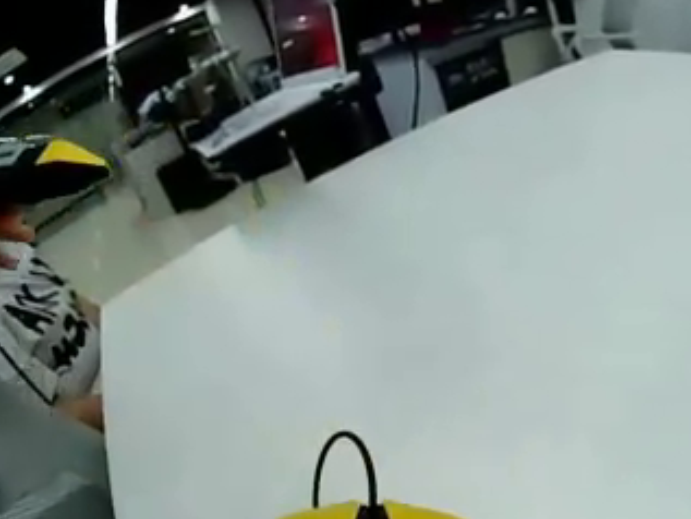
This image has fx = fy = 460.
Point (171, 14) sits 4280 mm from the camera.
The photo places point (508, 282) at a depth of 305 mm.
Of point (243, 382) and point (225, 73), the camera is farther from point (225, 73).
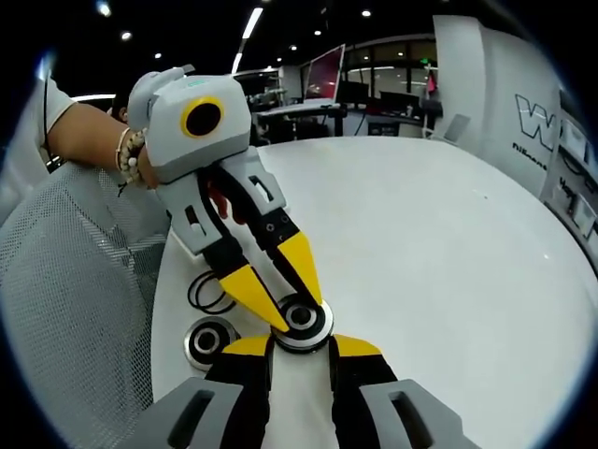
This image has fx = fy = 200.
Point (205, 357) sits 98 mm from the camera.
The photo places point (312, 246) at a depth of 199 mm.
Of point (298, 73) and point (396, 335), the camera is farther from point (298, 73).
